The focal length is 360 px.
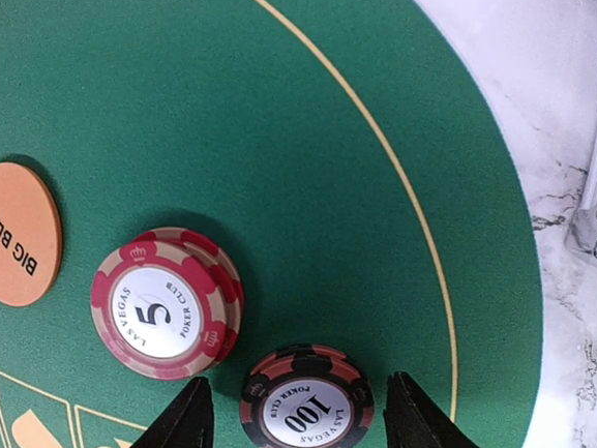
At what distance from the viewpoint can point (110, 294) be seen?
87mm

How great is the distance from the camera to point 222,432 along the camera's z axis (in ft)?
0.334

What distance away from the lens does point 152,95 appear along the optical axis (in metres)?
0.092

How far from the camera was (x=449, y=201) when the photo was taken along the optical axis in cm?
9.6

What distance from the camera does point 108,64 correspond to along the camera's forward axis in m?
0.091

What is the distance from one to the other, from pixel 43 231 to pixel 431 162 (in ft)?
0.391

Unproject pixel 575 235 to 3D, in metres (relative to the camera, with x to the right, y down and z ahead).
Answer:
(0.097, 0.005, 0.099)

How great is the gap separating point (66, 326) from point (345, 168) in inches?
4.02

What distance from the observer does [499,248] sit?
97 millimetres

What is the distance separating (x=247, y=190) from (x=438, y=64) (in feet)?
0.219

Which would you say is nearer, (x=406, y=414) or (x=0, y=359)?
(x=406, y=414)

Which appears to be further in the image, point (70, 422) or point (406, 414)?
point (70, 422)

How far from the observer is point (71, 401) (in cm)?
10.1

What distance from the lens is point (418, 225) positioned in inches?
3.79

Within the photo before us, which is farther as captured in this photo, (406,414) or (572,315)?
(572,315)

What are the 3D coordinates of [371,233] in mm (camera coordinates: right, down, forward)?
(20, 3, 96)

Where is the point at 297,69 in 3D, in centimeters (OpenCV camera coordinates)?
(0.0, -4.2, 9.2)

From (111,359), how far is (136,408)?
0.063ft

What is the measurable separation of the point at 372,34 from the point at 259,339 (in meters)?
0.094

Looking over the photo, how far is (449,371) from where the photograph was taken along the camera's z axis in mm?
101

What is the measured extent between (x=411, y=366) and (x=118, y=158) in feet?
0.353
